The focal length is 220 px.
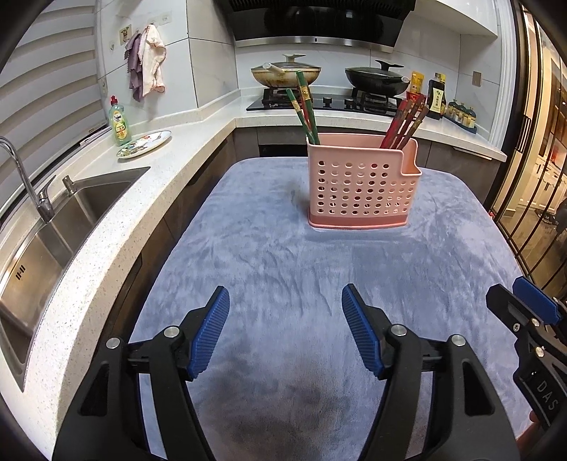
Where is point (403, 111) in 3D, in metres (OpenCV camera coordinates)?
(0.184, -0.181, 0.262)

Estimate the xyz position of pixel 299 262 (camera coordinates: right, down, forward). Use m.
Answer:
(0.023, 0.047, 0.316)

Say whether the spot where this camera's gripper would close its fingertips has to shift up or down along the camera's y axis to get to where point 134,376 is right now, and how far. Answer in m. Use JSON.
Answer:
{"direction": "down", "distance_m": 0.021}

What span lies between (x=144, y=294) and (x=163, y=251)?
0.336 ft

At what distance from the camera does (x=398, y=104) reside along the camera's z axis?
79.2cm

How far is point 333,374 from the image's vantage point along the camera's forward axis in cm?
19.7

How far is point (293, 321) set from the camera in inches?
9.81

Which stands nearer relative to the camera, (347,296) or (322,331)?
(347,296)

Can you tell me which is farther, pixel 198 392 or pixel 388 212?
pixel 388 212

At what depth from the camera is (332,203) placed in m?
0.338

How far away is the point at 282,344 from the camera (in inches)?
8.96

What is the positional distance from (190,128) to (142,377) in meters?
0.746

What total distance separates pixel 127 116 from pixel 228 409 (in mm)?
1087

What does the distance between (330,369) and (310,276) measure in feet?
0.432

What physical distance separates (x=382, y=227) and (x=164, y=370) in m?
0.370

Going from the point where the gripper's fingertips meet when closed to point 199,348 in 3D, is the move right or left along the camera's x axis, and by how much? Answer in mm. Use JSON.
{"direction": "left", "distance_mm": 32}

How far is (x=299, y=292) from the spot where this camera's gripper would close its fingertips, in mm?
156

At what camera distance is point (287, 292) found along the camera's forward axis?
0.919 ft

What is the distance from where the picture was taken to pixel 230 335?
0.778 feet

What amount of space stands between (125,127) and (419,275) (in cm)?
104.4

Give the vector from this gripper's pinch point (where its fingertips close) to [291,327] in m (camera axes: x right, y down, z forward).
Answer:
(0.008, 0.082, 0.113)

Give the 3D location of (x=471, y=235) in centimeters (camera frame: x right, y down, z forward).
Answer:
(38.0, 1.1, 32.0)

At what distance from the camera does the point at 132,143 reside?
1.948 feet

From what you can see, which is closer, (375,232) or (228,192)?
(375,232)

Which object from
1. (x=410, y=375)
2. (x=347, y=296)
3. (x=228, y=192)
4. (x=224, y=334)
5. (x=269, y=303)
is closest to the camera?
(x=410, y=375)

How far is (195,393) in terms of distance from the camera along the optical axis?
0.180 metres

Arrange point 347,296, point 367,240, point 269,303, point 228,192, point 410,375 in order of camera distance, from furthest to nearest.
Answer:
point 228,192, point 367,240, point 269,303, point 347,296, point 410,375
